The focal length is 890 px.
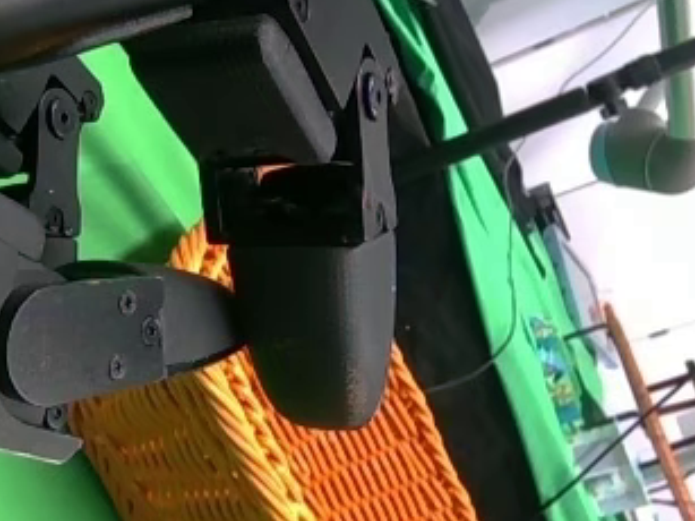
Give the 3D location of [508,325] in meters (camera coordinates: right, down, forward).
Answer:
(0.175, 0.071, 1.006)

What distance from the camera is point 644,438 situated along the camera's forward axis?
1.271m

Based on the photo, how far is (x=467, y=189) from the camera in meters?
0.983

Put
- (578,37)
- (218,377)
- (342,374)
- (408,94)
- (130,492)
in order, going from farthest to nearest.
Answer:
(578,37) → (408,94) → (130,492) → (218,377) → (342,374)

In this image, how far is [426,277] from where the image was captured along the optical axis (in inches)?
38.06

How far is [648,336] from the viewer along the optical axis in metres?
2.283

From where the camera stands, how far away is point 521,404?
100.0cm

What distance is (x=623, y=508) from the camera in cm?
107.7

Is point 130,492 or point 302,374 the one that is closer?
point 302,374

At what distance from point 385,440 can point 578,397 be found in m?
0.732

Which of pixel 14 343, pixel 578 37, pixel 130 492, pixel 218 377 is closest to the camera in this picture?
pixel 14 343

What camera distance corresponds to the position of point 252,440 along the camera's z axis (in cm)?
28.9

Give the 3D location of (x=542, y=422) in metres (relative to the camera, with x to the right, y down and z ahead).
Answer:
(0.212, 0.177, 1.007)

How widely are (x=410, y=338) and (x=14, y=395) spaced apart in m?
0.901

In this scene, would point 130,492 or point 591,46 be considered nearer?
point 130,492

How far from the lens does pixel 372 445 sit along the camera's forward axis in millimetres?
481

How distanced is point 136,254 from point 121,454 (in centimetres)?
12.0

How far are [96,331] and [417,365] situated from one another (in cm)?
90.0

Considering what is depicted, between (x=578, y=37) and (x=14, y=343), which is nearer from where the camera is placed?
(x=14, y=343)

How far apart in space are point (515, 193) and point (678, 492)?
1.491 feet

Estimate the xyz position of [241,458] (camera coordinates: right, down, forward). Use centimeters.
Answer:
(-3.5, 6.4, 29.1)

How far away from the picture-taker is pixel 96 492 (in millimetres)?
330

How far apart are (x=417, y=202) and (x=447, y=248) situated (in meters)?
0.058
